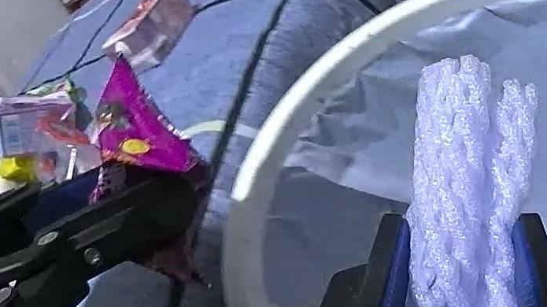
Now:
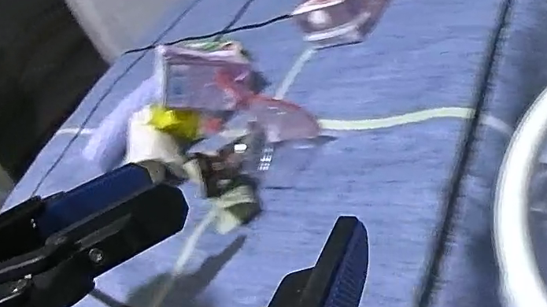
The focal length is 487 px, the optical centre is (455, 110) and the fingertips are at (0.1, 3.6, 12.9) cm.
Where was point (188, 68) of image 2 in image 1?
[18, 116]
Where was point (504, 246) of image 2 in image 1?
[228, 261]
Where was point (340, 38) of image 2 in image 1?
[144, 64]
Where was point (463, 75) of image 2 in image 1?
[227, 87]
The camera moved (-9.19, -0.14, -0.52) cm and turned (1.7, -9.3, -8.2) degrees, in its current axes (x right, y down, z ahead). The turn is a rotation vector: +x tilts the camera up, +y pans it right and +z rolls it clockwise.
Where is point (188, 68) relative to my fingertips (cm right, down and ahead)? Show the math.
In image 1: (18, 116)
Lens distortion: too large to triangulate
Depth by eye ≈ 30.7 cm
Right of the camera ≈ -19.0 cm
Down from the camera ≈ -3.0 cm
Offset = (right, down, depth) − fingertips = (-19.0, -3.0, 30.7) − (0.1, 3.6, 12.9) = (-19.1, -6.6, 17.8) cm
Between the fingers? no
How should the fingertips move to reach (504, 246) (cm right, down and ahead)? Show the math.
In image 1: (228, 261)
Lens distortion: too large to triangulate
Depth by eye ≈ 19.3 cm
Right of the camera ≈ 2.0 cm
Down from the camera ≈ 5.6 cm
Offset = (right, down, depth) − fingertips = (2.0, 5.6, 19.3) − (0.1, 3.6, 12.9) = (1.9, 2.0, 6.4) cm
Between the fingers? no
